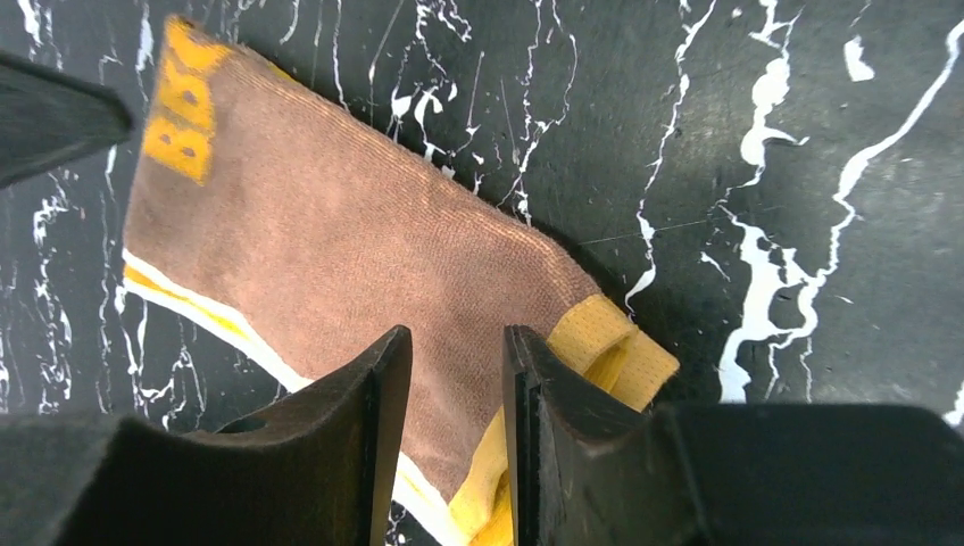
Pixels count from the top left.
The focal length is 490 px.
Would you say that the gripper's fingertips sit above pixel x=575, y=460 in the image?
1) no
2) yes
2)
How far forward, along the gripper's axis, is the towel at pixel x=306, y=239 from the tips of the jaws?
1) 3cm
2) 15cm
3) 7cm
3)
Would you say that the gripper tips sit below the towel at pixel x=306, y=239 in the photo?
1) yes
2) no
1)
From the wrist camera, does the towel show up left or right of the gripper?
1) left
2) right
1)
